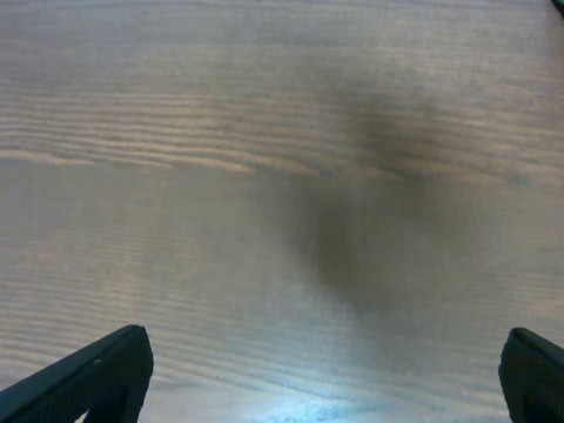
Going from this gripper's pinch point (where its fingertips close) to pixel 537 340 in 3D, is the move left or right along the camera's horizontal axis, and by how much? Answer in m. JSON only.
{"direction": "right", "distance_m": 0.047}

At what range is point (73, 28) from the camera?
45.1 cm

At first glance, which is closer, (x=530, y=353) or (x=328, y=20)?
(x=530, y=353)

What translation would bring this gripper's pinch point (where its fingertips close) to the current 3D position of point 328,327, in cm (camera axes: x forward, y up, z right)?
(20.2, -5.7, 2.7)

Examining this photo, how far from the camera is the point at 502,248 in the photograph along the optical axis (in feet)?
0.949

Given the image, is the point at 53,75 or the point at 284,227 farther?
the point at 53,75

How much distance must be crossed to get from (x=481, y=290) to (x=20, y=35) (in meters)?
0.548

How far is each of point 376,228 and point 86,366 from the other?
26.6 cm

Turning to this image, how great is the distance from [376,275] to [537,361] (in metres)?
0.229

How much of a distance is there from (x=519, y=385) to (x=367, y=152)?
0.274 meters

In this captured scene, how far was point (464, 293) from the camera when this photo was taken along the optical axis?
0.284 metres

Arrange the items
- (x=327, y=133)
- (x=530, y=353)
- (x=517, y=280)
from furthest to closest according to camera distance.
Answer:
(x=327, y=133)
(x=517, y=280)
(x=530, y=353)

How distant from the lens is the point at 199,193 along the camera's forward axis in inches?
13.96

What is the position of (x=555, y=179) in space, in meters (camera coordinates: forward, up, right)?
(0.298, 0.027, 0.231)

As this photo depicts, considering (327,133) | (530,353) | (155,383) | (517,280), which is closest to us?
(530,353)

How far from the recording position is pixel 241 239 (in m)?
0.333

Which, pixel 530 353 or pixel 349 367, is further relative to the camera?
pixel 349 367

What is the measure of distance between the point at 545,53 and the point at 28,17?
560mm

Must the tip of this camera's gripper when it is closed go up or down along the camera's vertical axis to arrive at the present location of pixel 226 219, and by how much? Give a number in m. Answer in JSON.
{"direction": "up", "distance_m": 0.027}

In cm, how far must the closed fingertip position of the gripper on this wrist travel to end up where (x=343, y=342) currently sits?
21.1

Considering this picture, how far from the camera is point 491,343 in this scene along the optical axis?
0.269 m

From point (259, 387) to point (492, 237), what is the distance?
219mm

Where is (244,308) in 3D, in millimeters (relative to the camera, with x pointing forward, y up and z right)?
(313, -78, -29)

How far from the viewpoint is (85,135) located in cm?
39.8

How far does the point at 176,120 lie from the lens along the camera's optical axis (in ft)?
1.263

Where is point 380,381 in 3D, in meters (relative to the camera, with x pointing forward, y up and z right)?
(0.277, -0.127, 0.073)

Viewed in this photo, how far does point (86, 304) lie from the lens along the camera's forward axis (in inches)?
13.38
